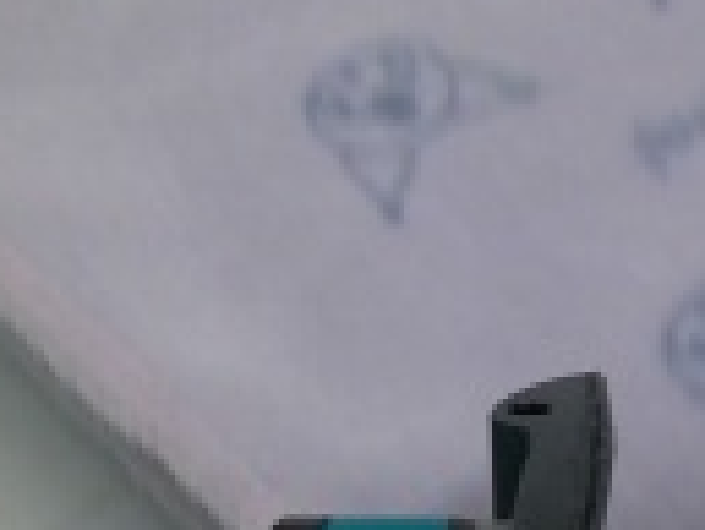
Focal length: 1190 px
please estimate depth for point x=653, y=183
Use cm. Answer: 14.8 cm.
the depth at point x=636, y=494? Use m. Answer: 0.106 m.
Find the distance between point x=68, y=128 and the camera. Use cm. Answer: 16.3 cm.
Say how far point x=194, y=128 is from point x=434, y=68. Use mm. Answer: 32 mm.
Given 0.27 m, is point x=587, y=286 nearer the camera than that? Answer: Yes.
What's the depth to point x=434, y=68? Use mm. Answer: 166 mm.
